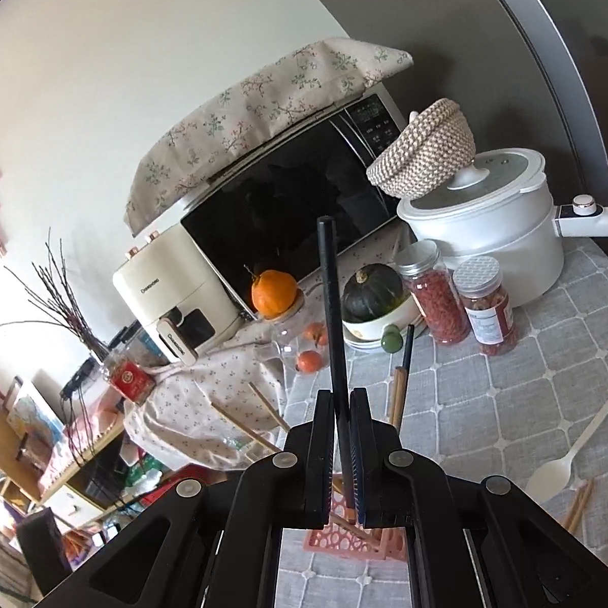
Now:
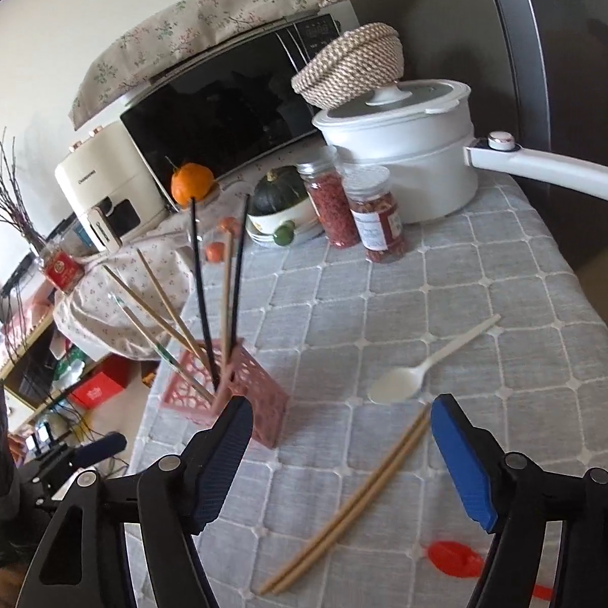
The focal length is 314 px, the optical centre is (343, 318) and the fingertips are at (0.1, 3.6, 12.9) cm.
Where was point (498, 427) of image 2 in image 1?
out of view
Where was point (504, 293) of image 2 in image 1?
out of view
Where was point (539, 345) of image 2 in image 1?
out of view
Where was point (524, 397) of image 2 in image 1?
out of view
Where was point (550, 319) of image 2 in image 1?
out of view
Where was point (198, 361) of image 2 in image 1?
[336, 494]
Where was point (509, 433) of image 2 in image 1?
out of view
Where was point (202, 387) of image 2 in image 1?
[351, 523]
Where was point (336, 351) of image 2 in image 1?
[475, 457]
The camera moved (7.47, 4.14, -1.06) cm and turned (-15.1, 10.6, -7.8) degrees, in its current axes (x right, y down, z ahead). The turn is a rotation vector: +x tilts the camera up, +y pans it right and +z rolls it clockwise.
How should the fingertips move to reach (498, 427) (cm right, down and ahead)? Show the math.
Match in image 1: out of view, so can't triangulate
Estimated depth ≈ 23.4 cm
Right of the camera ≈ 13.3 cm
Down from the camera ≈ 9.3 cm
From the fingertips = (right, down, depth) - fingertips = (13.3, 9.3, 23.4) - (0.1, 3.6, 12.9) = (13.2, 5.7, 10.5) cm
Between the fingers? no
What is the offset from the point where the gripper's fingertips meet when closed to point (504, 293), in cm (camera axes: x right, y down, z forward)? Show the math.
Match in image 1: out of view, so can't triangulate
Estimated depth ≈ 31.6 cm
Right of the camera ≈ 17.9 cm
Down from the camera ≈ -2.8 cm
From the fingertips = (right, down, depth) - fingertips = (17.9, -2.8, 31.6) - (0.1, 3.6, 12.9) = (17.8, -6.4, 18.7) cm
Between the fingers? no
